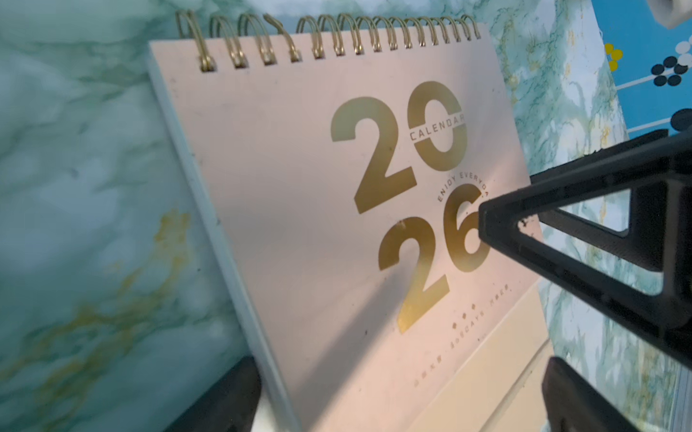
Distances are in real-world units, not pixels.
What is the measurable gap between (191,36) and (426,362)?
134mm

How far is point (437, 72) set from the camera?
0.141 m

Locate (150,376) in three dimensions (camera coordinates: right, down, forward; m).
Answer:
(-0.047, 0.037, 0.092)

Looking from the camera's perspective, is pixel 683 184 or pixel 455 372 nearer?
pixel 683 184

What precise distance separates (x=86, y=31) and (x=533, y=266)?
14.5cm

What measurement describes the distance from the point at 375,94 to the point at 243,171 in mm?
57

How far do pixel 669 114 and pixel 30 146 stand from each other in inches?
20.99

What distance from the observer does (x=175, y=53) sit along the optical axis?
0.091 meters

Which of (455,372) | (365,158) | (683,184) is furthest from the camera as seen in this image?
(455,372)

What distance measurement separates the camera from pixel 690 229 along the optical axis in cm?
7.6

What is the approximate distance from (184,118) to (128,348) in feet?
0.180

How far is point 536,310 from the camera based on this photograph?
0.599 ft

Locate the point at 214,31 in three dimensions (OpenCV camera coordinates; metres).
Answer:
(-0.037, -0.051, 0.098)

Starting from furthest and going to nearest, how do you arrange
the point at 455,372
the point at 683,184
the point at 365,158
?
the point at 455,372 → the point at 365,158 → the point at 683,184

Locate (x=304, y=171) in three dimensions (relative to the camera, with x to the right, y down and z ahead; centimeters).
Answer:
(-1.2, -1.4, 10.7)

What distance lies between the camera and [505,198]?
0.116 metres

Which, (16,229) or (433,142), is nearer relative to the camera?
(16,229)

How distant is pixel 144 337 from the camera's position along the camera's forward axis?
0.299 ft

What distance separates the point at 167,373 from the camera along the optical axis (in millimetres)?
94

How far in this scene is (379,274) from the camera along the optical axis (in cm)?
12.0

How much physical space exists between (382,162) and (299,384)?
0.074 metres

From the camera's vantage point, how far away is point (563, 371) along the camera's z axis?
3.18 inches

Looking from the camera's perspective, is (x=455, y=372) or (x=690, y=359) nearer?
(x=690, y=359)
